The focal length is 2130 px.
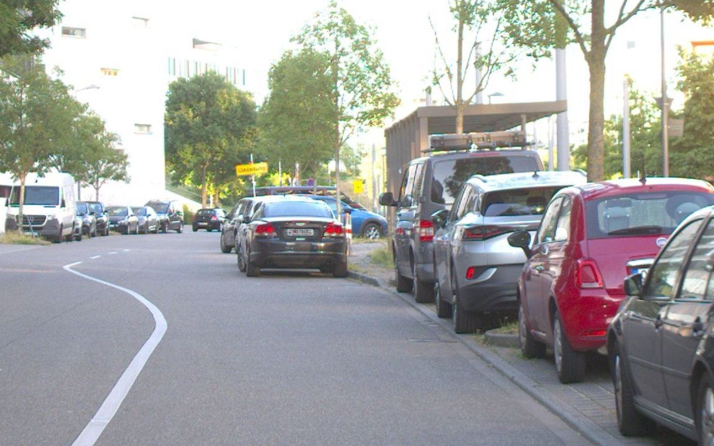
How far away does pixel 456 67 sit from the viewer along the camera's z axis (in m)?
33.6

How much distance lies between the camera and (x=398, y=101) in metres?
60.1

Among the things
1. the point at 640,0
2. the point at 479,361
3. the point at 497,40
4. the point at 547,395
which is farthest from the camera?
the point at 497,40

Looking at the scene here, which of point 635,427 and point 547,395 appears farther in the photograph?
point 547,395

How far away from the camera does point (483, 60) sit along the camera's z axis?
33.3m

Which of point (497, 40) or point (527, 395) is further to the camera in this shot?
point (497, 40)

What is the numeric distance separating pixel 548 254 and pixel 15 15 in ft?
54.7

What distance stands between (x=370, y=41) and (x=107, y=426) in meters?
48.4

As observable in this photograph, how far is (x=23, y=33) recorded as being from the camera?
32.6m

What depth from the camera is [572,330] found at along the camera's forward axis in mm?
16525

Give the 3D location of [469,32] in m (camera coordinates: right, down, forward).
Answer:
(1.71, -2.90, 32.68)

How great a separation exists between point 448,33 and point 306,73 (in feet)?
86.7

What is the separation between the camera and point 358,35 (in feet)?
199

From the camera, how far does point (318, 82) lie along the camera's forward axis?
6006 cm

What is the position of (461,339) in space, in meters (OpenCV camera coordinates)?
(1.06, 1.17, 21.55)

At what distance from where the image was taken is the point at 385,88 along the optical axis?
195 ft

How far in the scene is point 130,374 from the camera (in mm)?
16809

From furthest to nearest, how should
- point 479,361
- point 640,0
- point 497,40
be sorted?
point 497,40
point 640,0
point 479,361

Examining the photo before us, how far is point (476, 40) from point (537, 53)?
99cm

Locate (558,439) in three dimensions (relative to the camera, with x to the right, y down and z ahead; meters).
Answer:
(1.23, 1.32, 13.16)

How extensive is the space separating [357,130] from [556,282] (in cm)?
4372

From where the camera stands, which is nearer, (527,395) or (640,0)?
(527,395)

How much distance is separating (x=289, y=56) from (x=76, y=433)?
59193 millimetres
